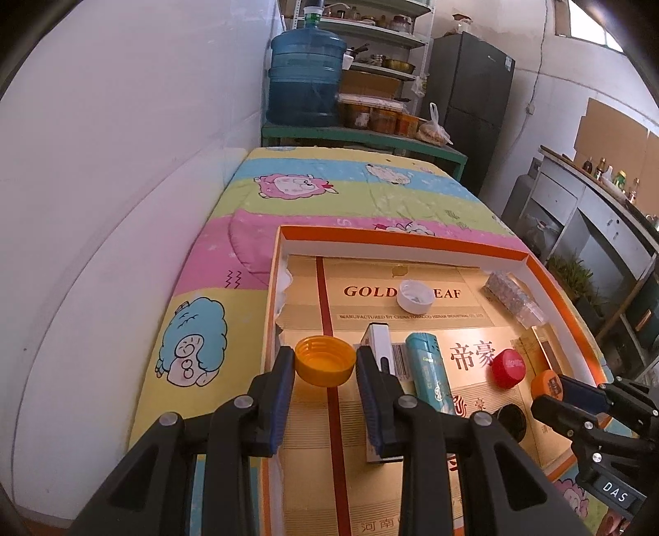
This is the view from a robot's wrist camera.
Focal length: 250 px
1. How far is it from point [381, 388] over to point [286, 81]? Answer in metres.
Best guess: 0.956 m.
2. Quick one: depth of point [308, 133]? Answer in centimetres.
Depth: 75.6 cm.
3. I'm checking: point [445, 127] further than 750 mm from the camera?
Yes.
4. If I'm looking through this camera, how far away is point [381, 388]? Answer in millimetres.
88 mm.
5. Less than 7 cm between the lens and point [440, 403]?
No.
